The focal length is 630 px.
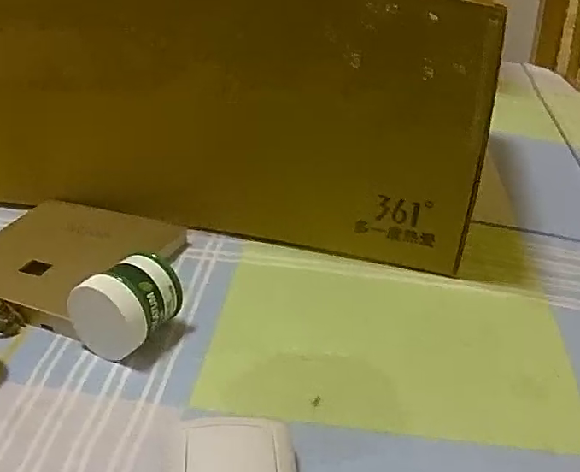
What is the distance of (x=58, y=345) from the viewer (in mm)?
235

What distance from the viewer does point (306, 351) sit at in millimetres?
241

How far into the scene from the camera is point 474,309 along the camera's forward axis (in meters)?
0.276

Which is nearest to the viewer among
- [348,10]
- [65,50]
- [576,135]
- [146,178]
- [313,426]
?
[313,426]

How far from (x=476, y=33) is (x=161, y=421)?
0.189 m

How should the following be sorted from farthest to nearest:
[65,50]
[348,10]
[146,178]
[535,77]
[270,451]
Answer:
1. [535,77]
2. [146,178]
3. [65,50]
4. [348,10]
5. [270,451]

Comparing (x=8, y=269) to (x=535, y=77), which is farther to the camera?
(x=535, y=77)

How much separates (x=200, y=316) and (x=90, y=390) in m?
0.059

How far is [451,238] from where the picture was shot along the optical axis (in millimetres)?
289

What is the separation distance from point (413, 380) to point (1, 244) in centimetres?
19.8

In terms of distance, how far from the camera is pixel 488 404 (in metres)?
0.223

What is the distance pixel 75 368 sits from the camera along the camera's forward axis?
22.3 centimetres

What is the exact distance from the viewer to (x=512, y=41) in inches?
32.52

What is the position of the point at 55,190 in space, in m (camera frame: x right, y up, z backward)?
(-0.123, 0.028, -0.327)

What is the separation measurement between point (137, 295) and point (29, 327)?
0.190ft

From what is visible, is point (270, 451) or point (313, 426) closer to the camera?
point (270, 451)

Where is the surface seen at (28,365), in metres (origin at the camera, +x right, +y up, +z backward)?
(-0.098, -0.046, -0.222)

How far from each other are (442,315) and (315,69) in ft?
0.382

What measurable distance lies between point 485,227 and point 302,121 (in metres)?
0.133

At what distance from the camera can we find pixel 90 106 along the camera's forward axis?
0.972 feet

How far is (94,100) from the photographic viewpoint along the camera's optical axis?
0.963 feet

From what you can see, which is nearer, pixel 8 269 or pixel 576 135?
pixel 8 269

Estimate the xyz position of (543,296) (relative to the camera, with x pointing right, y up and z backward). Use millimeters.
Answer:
(122, -24, -293)
